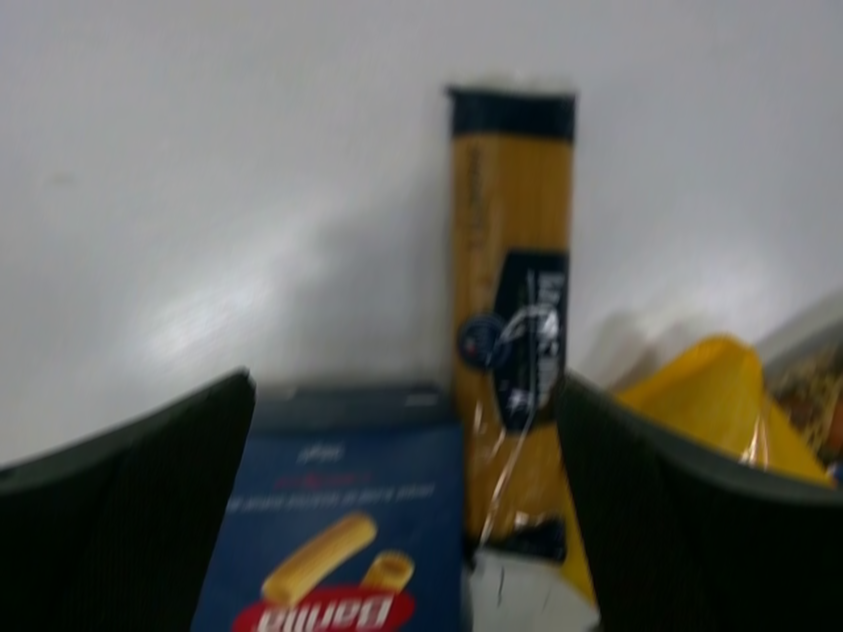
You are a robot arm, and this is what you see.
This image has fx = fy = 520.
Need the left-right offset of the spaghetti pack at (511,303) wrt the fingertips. Taken left-right from the claw, the spaghetti pack at (511,303) is located 6 cm right.
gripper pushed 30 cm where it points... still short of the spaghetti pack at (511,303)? No.
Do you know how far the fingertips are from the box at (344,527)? The box at (344,527) is located 13 cm from the end effector's fingertips.
